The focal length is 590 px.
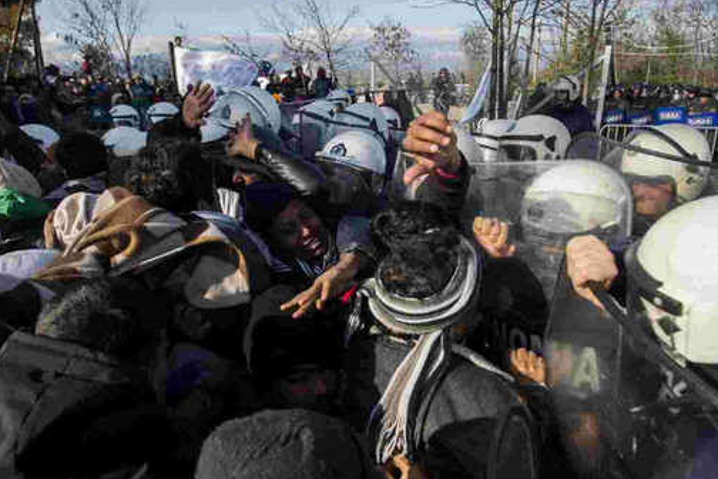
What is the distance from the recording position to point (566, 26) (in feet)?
34.7

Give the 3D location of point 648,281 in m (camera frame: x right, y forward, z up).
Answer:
(0.56, 1.15, -0.08)

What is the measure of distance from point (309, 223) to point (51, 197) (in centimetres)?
192

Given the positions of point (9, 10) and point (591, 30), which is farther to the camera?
point (9, 10)

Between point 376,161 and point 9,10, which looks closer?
point 376,161

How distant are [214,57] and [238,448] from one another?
25.8ft

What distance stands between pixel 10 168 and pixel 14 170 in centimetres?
3

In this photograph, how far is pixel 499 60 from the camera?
283 inches

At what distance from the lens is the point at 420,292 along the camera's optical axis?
1806 millimetres

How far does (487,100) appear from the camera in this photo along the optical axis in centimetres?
833

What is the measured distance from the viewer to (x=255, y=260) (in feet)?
7.75

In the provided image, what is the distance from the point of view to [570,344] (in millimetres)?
1319

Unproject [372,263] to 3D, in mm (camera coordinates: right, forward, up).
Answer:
(61, 2684, -107)

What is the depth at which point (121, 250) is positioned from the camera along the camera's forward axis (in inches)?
85.7

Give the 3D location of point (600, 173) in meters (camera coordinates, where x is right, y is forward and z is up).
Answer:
(0.87, 2.15, 0.24)

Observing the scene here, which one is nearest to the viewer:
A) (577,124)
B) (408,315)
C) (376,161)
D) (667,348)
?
(667,348)

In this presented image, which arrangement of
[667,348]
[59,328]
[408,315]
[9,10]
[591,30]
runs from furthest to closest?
[9,10] → [591,30] → [408,315] → [59,328] → [667,348]

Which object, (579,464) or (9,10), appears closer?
(579,464)

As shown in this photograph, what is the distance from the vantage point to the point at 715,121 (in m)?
11.2

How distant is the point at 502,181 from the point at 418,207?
1.26ft

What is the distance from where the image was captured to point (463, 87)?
18789 mm

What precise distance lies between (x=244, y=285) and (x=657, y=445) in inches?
60.7

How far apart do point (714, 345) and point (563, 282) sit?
351 millimetres
